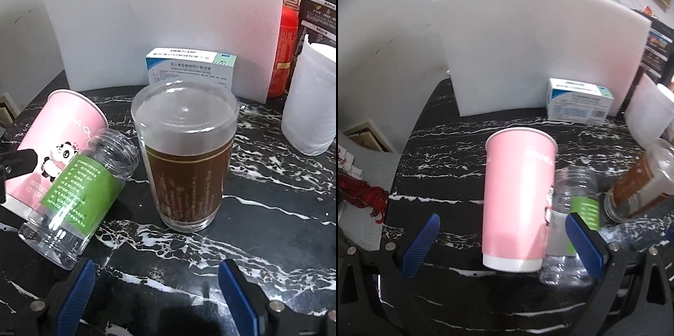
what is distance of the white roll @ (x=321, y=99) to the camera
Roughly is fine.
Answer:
About 0.19 m
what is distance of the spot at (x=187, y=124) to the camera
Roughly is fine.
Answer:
About 0.10 m
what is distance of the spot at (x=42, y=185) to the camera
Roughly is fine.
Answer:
About 0.18 m
